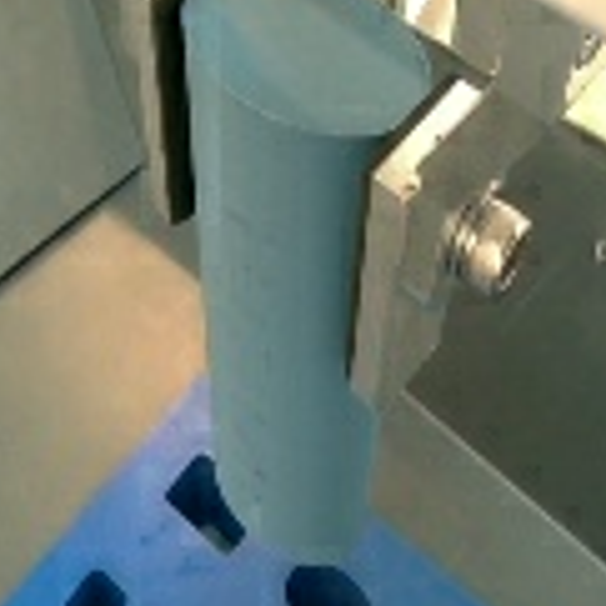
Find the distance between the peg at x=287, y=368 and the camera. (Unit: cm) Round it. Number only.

14

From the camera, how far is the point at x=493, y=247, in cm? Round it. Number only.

12

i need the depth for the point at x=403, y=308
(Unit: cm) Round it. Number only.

12

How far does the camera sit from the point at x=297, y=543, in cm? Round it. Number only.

17

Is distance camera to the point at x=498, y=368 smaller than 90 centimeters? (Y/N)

Y

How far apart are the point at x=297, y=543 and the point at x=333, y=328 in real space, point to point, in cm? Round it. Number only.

5

